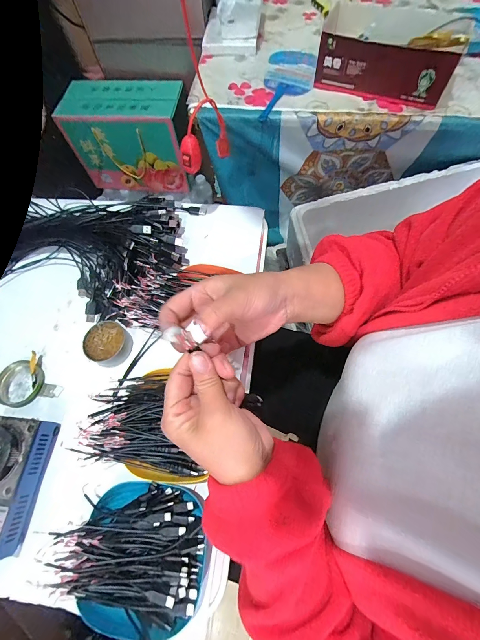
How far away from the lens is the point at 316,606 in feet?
0.693

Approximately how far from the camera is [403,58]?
533mm

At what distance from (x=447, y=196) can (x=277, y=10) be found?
0.632m

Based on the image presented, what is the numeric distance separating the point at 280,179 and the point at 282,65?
23.5 cm

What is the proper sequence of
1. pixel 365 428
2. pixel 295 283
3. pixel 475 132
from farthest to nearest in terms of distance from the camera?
pixel 475 132 > pixel 295 283 > pixel 365 428

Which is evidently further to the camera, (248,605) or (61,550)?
(61,550)

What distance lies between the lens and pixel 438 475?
18.6 centimetres

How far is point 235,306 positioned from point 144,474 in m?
0.247

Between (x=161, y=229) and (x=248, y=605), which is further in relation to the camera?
(x=161, y=229)

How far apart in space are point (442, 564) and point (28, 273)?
63.2 cm

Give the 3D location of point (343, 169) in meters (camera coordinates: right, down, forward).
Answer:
(0.261, -0.381, 0.730)

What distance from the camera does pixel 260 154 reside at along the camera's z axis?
2.289 ft

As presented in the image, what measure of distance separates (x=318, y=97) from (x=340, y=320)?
22.24 inches

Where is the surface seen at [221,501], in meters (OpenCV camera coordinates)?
(-0.014, 0.139, 0.220)

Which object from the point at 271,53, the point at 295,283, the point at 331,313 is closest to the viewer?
the point at 295,283

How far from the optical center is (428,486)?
0.617 ft

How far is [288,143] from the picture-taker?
26.05 inches

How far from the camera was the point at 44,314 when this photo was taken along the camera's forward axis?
48.2 cm

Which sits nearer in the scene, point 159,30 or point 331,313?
point 331,313

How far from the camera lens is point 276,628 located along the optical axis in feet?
0.684

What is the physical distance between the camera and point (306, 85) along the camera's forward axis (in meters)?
0.635

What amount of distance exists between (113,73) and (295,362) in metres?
0.936

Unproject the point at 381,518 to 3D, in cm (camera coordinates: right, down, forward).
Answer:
(9.8, 13.7, 20.0)
